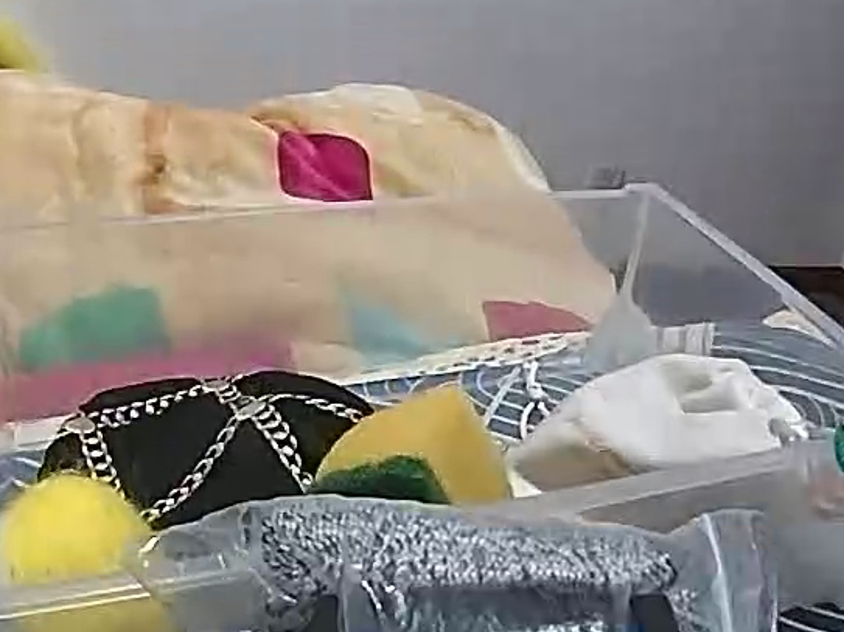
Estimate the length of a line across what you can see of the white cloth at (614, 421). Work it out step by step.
True span ≈ 7.5 cm
Endpoints: (523, 438), (779, 392)
Span in pixels = √((779 - 523)² + (438 - 392)²) = 260 px
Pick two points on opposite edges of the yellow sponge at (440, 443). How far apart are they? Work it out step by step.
True span ≈ 3.8 cm
Endpoints: (343, 433), (503, 450)
Span in pixels = √((503 - 343)² + (450 - 433)²) = 161 px
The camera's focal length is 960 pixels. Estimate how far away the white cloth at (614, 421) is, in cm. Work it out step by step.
Distance from the camera = focal length · true span / span in pixels = 960 · 7.5 / 260 = 27.7 cm
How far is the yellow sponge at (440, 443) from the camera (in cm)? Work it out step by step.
Distance from the camera = focal length · true span / span in pixels = 960 · 3.8 / 161 = 22.7 cm
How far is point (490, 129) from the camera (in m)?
0.918
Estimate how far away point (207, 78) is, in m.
1.466
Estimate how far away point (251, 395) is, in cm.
27.6
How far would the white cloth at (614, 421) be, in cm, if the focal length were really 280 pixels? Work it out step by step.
Distance from the camera = focal length · true span / span in pixels = 280 · 7.5 / 260 = 8.1 cm
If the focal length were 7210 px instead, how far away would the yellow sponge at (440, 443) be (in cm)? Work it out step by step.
Distance from the camera = focal length · true span / span in pixels = 7210 · 3.8 / 161 = 170.2 cm
